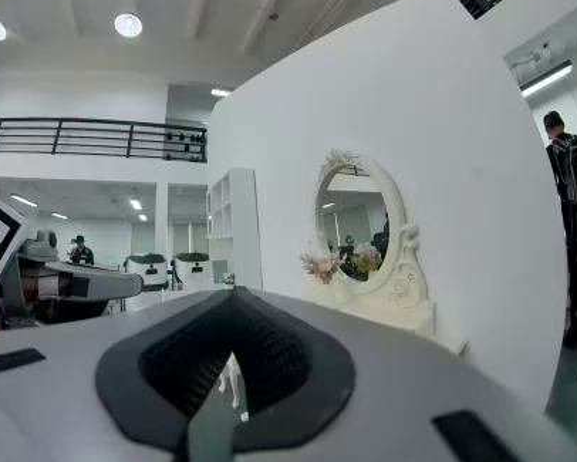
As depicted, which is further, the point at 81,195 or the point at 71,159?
the point at 81,195

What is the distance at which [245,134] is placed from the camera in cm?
212.0

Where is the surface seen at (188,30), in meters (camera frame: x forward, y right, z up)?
(3.155, -2.056, 4.496)

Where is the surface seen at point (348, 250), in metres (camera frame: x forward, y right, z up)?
(1.224, 0.331, -0.112)

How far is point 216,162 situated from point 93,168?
2.221 m

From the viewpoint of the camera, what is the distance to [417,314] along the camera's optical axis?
786 millimetres

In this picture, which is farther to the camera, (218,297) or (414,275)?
(414,275)

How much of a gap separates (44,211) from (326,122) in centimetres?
609.7

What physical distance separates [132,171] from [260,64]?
418.6 centimetres

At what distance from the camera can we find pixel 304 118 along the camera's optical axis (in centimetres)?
130.9

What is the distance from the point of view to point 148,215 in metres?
4.178

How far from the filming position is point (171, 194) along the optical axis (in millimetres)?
3660

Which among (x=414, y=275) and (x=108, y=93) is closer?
(x=414, y=275)

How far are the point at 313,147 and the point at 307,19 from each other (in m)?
4.703

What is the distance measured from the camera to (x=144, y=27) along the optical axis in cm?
266.0

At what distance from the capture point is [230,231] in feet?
6.232

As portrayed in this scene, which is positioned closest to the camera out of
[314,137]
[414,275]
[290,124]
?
[414,275]

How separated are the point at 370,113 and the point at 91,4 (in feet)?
17.907

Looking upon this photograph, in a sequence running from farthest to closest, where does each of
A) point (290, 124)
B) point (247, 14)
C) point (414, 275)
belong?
1. point (247, 14)
2. point (290, 124)
3. point (414, 275)

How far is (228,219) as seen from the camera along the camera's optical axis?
6.424 feet

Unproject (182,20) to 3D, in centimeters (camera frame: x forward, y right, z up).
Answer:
(286.6, -207.8, 453.1)

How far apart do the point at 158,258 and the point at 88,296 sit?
2947 mm

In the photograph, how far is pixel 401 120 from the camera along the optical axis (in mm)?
810
